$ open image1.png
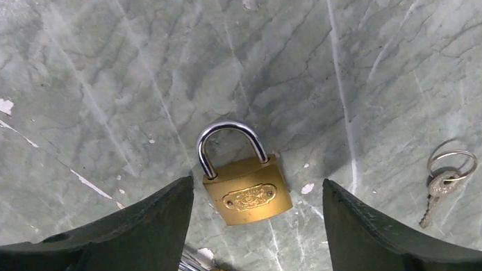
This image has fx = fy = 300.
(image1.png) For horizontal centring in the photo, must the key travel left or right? Left.
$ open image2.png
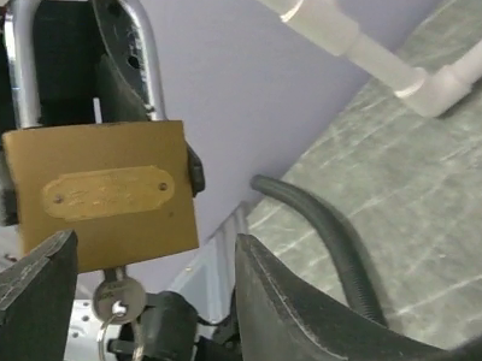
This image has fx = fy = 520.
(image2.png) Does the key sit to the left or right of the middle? Left.
